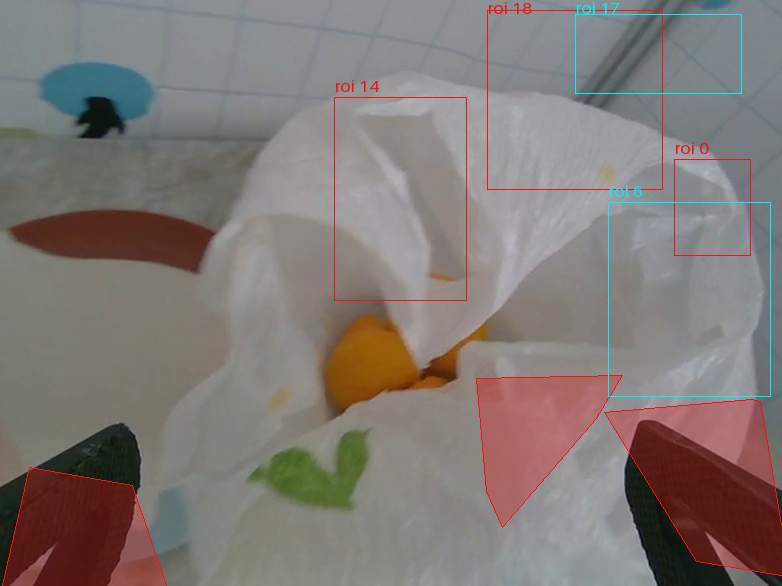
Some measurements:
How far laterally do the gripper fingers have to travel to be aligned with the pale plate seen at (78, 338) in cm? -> Left by 19.7 cm
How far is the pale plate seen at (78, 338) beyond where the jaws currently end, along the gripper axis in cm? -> 20.6 cm
